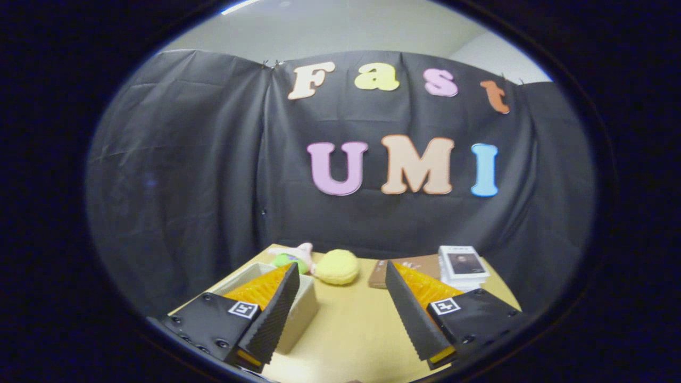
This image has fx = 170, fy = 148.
In the comparison between the point at x=353, y=257 and the point at x=434, y=271, the closer to the camera is the point at x=434, y=271.
The distance from the camera to the point at x=323, y=284 is 564 mm.
The distance between the lens and the point at x=429, y=225 is 798 mm.
The vector from the point at x=429, y=225 to the point at x=217, y=130 has a length of 1269 mm.
The distance between the lens and the point at x=217, y=130 is 699 mm.
